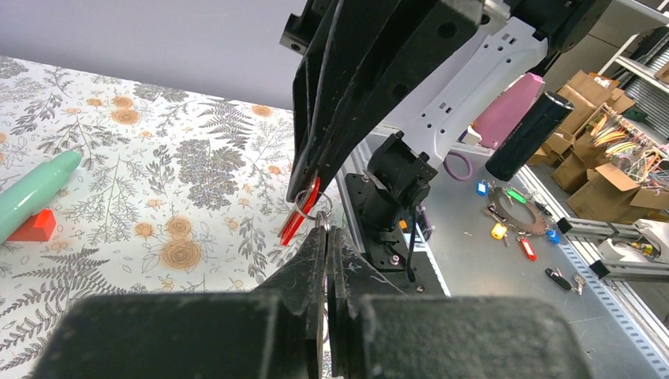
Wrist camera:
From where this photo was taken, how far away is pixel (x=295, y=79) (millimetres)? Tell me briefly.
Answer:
201 mm, roughly.
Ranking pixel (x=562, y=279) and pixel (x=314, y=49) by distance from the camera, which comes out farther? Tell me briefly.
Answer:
It would be pixel (x=562, y=279).
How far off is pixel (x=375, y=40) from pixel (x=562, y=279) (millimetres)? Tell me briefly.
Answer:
Approximately 645 mm.
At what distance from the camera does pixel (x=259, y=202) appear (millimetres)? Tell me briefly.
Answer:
About 505 mm from the camera.
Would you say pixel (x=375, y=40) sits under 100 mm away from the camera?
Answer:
No
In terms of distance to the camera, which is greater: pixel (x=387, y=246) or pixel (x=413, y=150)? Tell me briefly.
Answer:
Pixel (x=387, y=246) sits farther back.
